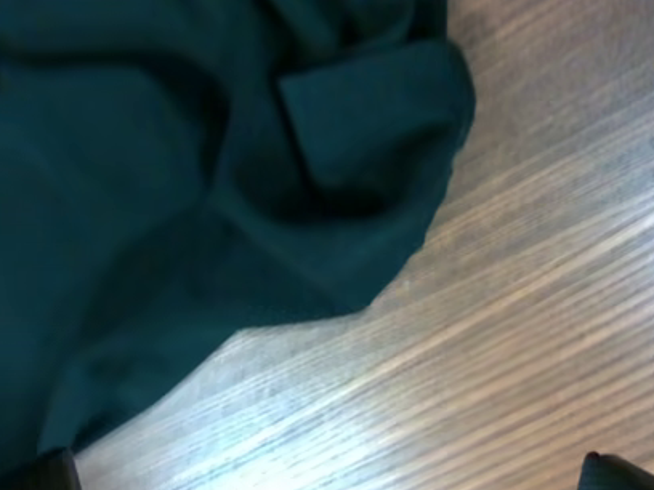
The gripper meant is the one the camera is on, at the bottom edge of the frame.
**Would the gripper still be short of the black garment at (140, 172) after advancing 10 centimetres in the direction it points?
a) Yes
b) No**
a) Yes

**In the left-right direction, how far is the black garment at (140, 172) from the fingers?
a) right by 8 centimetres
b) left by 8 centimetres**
b) left by 8 centimetres

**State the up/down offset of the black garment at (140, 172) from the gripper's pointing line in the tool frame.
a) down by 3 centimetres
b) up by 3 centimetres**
b) up by 3 centimetres

